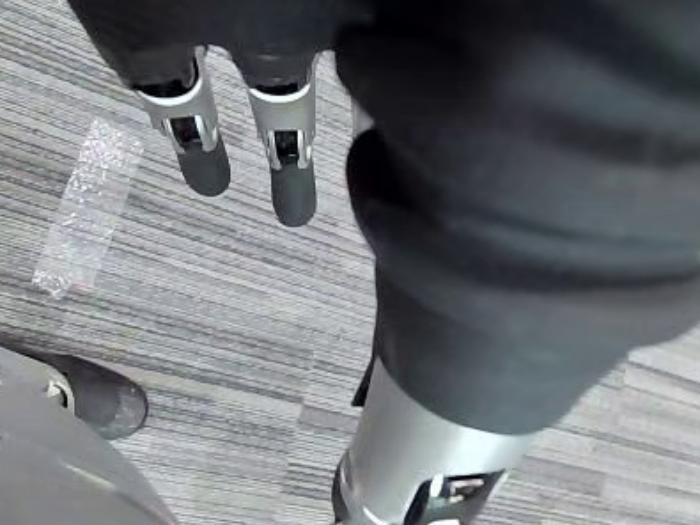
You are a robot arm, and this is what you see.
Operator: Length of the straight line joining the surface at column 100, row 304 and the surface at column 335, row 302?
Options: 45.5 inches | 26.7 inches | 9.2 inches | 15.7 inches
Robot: 9.2 inches
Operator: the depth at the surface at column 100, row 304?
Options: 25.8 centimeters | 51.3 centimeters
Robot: 51.3 centimeters
